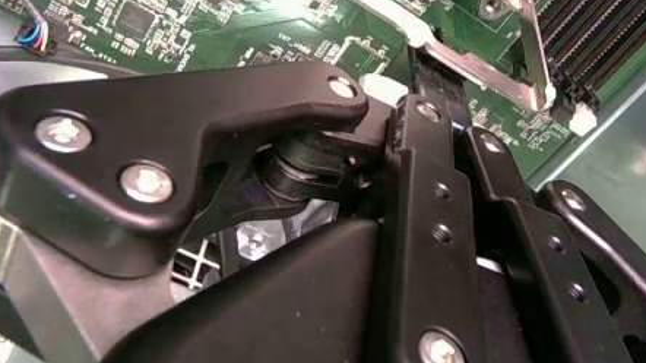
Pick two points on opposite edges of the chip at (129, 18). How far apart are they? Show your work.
True size ≈ 1.1 cm
Opposite edges: (118, 12), (149, 28)
Apparent size = sqrt((149 - 118)^2 + (28 - 12)^2) = 35 px
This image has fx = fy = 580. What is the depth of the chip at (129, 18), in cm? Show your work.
Distance from the camera = focal length * true size / apparent size = 580 * 1.1 / 35 = 18.2 cm
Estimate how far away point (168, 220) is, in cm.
6.8
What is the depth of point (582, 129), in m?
0.21
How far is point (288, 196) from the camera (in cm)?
11.5
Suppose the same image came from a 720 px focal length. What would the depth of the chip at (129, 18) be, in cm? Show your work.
Distance from the camera = focal length * true size / apparent size = 720 * 1.1 / 35 = 22.6 cm
